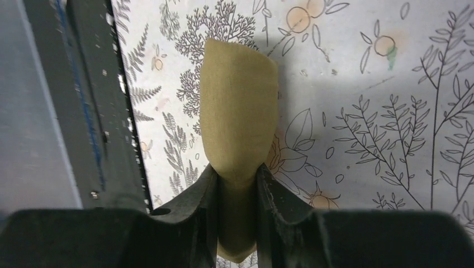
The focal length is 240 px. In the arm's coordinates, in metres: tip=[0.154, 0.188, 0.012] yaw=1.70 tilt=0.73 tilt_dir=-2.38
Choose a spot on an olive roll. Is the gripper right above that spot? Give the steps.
Olive roll: at (240, 106)
Going straight down, the gripper lands at: (245, 160)
Gap right in the picture ≈ 0.015 m (measured in the arm's xy plane; from this camera angle, the point appears left of the landing spot)
Gap up in the picture ≈ 0.042 m
Picture right, in the arm's axes = (cos(yaw), sin(yaw)) = (cos(1.70), sin(1.70)) = (-0.129, 0.992)
Picture up, in the arm's axes = (-sin(yaw), cos(yaw)) = (-0.992, -0.129)
Move = gap right × picture right + gap up × picture up = 0.015 × (-0.129, 0.992) + 0.042 × (-0.992, -0.129) = (-0.044, 0.009) m
Target = tip + move = (0.154, 0.188) + (-0.044, 0.009) = (0.110, 0.197) m
Length of the move = √((-0.044)² + 0.009²) = 0.045 m
Lined up (within 0.02 m)? 0.045 ≥ 0.02, so no
